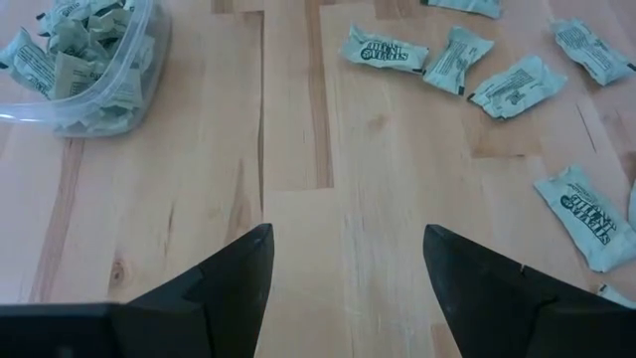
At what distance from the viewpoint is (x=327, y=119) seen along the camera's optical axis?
0.214 meters

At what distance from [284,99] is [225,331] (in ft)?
0.585

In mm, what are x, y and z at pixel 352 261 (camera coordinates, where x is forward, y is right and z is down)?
(179, 18, 44)

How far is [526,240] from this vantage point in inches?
7.08

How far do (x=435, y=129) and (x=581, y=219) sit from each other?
0.311 ft

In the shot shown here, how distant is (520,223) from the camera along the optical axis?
0.602 feet

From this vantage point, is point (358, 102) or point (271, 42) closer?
point (358, 102)

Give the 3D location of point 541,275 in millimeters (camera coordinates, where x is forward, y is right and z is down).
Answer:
(69, 48, 20)

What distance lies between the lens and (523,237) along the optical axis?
0.591ft

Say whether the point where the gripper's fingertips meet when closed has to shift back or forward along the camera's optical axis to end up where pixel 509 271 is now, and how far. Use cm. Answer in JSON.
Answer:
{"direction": "back", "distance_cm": 3.9}

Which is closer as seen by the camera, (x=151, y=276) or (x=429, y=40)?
(x=151, y=276)

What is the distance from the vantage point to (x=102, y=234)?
190 millimetres

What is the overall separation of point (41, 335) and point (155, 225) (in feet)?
0.559

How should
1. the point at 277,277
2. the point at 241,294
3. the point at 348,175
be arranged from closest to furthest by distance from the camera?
1. the point at 241,294
2. the point at 277,277
3. the point at 348,175

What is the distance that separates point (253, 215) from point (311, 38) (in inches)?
5.54

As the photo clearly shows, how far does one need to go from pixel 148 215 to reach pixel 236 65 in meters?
0.121

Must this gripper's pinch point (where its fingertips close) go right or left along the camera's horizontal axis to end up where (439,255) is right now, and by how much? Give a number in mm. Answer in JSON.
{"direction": "right", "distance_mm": 25}

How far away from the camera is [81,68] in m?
0.189

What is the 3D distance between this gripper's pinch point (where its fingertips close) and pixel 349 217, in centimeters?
8.0

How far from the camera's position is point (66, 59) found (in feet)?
0.600

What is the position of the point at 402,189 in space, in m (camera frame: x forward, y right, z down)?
(0.194, 0.050, 0.004)

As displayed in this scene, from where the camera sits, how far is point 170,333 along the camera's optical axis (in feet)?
0.152

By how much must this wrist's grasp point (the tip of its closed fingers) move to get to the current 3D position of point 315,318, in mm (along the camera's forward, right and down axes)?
(60, -13, 53)

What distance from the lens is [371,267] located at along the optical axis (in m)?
0.178

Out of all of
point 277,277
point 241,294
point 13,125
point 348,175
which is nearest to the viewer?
point 241,294

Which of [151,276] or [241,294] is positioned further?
[151,276]
